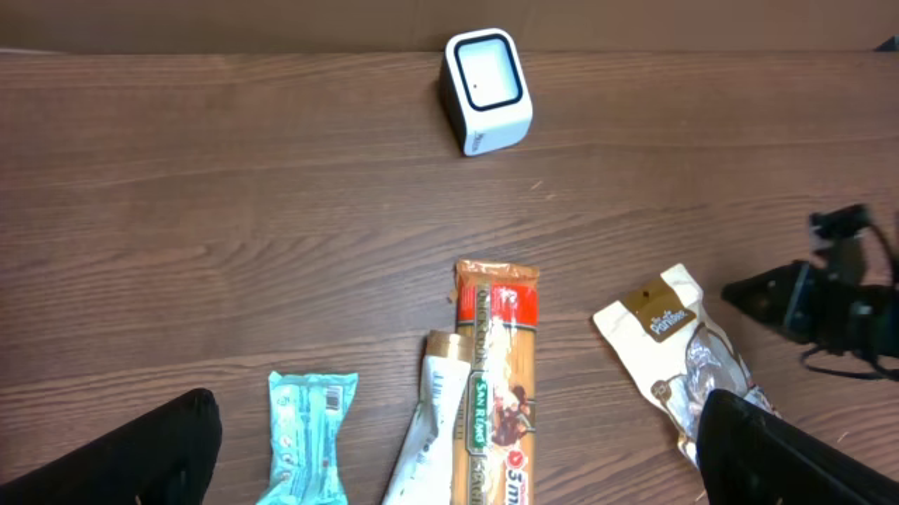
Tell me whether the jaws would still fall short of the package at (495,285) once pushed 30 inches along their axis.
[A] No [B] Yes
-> [A] No
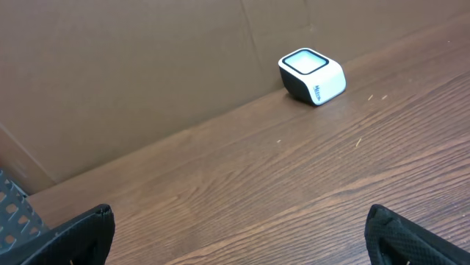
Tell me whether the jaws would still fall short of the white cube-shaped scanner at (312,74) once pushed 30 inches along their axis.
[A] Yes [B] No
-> [B] No
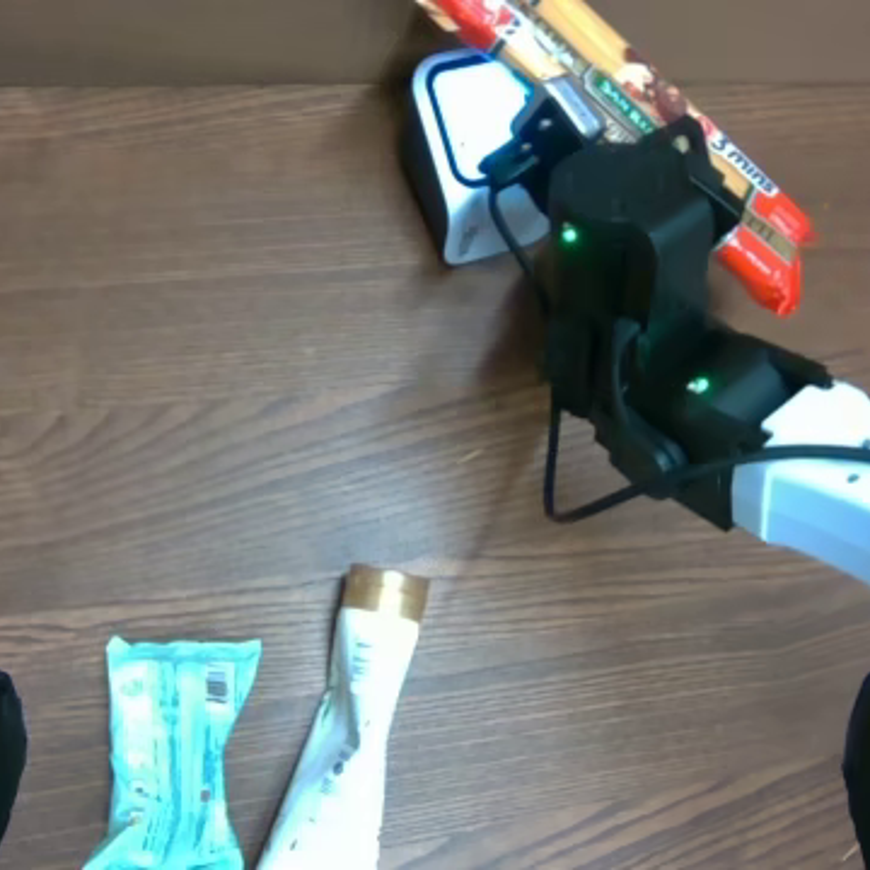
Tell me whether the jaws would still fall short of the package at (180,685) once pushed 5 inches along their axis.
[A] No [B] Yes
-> [B] Yes
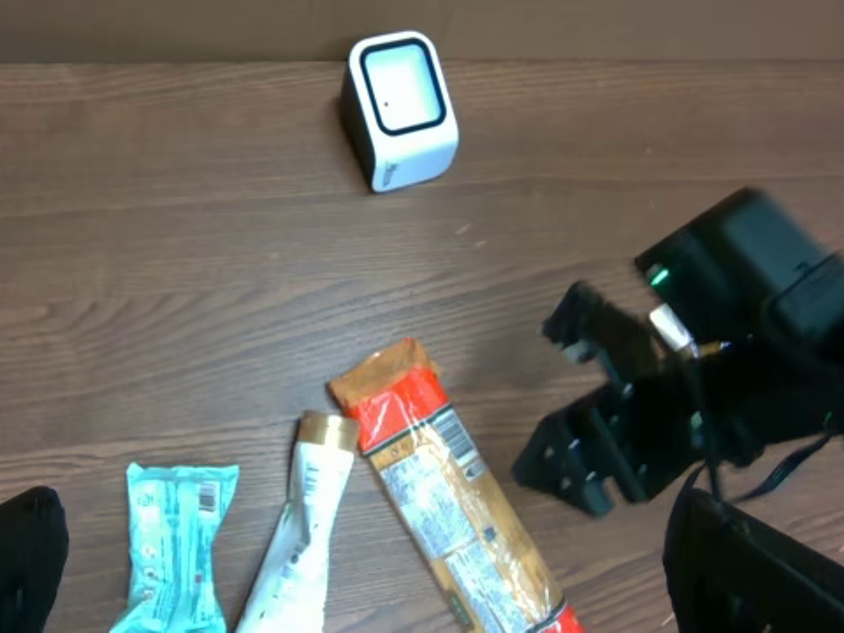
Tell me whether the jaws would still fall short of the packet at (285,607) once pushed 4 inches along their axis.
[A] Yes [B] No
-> [A] Yes
